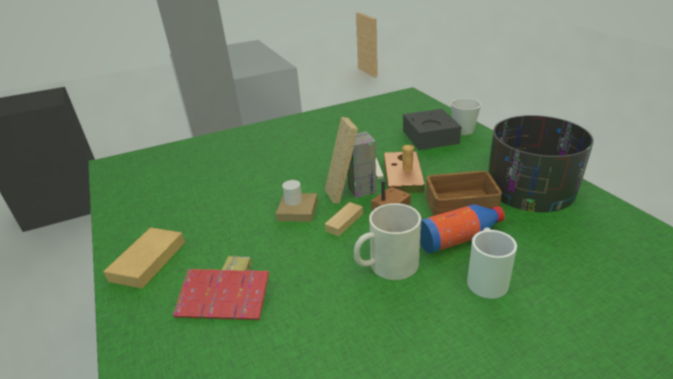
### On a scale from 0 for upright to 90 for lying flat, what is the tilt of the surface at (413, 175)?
~90°

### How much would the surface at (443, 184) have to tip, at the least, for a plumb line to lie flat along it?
~0°

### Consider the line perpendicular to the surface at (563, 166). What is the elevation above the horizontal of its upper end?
~0°

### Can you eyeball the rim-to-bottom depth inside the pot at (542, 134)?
~13cm

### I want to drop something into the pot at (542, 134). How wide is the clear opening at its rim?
~19cm

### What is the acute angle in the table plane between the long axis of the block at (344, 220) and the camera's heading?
~38°

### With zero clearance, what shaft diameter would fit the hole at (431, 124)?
~5cm

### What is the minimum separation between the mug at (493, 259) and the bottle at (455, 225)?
~3cm

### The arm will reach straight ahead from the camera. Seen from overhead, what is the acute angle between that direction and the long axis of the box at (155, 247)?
~20°

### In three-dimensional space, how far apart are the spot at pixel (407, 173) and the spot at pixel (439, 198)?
~16cm

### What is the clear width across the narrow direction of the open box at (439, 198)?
~9cm

